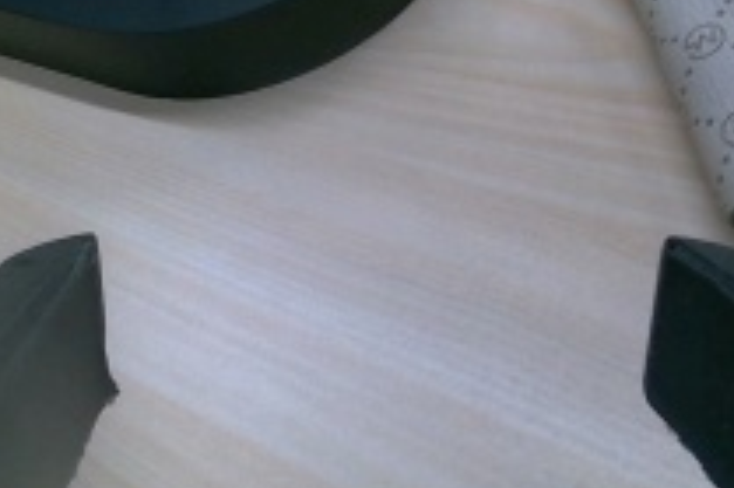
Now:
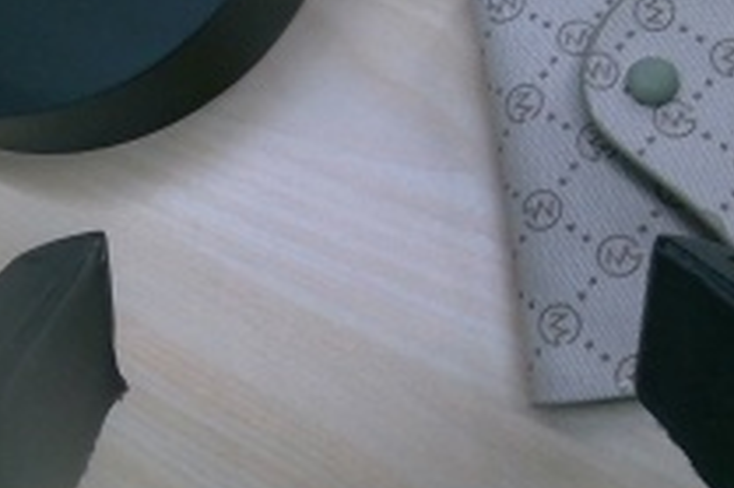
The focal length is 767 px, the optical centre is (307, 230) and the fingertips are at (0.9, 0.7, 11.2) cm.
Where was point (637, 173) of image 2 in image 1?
out of view
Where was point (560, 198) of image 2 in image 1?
[720, 25]
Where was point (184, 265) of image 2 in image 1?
[352, 164]
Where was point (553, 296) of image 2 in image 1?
[731, 106]
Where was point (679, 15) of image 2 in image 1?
out of view
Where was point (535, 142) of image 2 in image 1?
out of view
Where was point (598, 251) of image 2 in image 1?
out of view
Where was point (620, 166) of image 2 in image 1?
out of view
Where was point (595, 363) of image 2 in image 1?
out of view
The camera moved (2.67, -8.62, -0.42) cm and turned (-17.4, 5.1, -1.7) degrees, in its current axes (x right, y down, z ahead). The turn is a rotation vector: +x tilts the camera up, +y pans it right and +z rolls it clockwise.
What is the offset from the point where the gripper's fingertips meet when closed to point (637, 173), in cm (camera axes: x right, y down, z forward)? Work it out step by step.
Same point in image 1: out of view, so can't triangulate
Estimated depth ≈ 15.7 cm
Right of the camera = (x − centre x) × depth ÷ focal length = (637 − 307) × 15.7 ÷ 767 = 6.8 cm
Down from the camera = (y − centre y) × depth ÷ focal length = (173 − 230) × 15.7 ÷ 767 = -1.2 cm
Offset = (right, down, depth) − fingertips = (6.8, -1.2, 15.7) − (0.9, 0.7, 11.2) = (5.9, -1.9, 4.5) cm
If I closed now, would that point be between the fingertips? no
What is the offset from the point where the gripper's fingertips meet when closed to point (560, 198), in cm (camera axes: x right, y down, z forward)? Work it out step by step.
Same point in image 1: (720, 25)
Lens distortion: small
Corrected for the turn = (720, 25) rotated by (17.4, -5.1, 1.7) degrees = (694, -225)
Parallax in y = -225 − 198 = -423 px
Pixels from centre = -225 − 230 = -455 px
Depth = (focal length × move down − pixels from centre × move ahead) ÷ parallax = (767 × (-8.62) − (-455) × (-0.42)) ÷ (-423) = (-6611.54 − 191.1) ÷ (-423) = -6802.64 ÷ (-423) = 16.1 cm
Right of the camera = (x − centre x) × depth ÷ focal length = (560 − 307) × 16.1 ÷ 767 = 5.3 cm
Down from the camera = (y − centre y) × depth ÷ focal length = (198 − 230) × 16.1 ÷ 767 = -0.7 cm
Offset = (right, down, depth) − fingertips = (5.3, -0.7, 16.1) − (0.9, 0.7, 11.2) = (4.4, -1.4, 4.9) cm
If I closed now, would that point be between the fingertips? no
